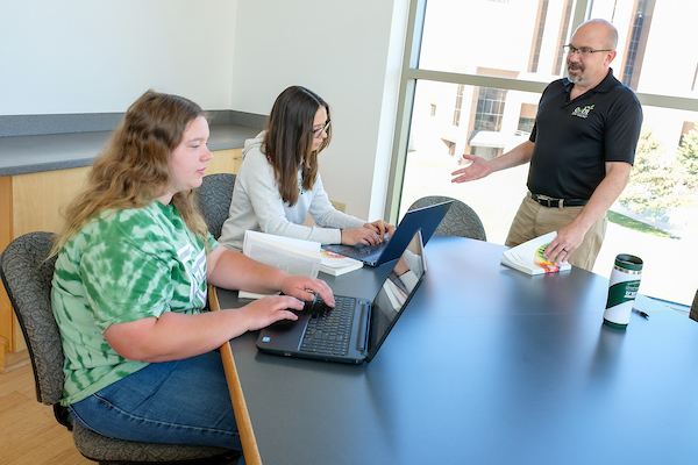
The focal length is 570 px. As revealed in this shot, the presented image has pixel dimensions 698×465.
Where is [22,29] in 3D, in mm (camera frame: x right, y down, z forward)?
(-1419, -883, 2496)

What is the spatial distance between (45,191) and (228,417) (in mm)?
1403

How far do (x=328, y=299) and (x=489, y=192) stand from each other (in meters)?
2.20

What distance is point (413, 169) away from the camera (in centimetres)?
361

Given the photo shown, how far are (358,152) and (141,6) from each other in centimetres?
142

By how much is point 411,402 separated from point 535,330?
0.52m

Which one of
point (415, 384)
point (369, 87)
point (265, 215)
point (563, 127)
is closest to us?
point (415, 384)

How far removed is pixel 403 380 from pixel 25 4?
2.41 m

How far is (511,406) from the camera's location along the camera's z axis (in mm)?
1036

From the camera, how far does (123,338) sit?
109 cm

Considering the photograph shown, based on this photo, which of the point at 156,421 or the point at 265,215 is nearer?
the point at 156,421

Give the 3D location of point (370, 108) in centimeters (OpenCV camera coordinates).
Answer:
(12, -72, 332)

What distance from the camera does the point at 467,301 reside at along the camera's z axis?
1.54 meters

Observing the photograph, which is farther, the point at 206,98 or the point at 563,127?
the point at 206,98

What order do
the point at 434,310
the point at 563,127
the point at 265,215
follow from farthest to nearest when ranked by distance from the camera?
the point at 563,127 → the point at 265,215 → the point at 434,310

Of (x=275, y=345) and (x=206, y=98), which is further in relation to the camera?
(x=206, y=98)

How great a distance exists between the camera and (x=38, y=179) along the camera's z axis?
2.11 meters

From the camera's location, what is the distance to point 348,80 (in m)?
3.35

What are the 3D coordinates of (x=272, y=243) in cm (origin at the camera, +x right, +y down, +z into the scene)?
(-22, 3, 162)

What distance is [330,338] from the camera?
119 cm

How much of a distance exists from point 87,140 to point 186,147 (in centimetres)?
164

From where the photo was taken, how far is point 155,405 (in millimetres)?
1176

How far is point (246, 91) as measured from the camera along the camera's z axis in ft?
12.3
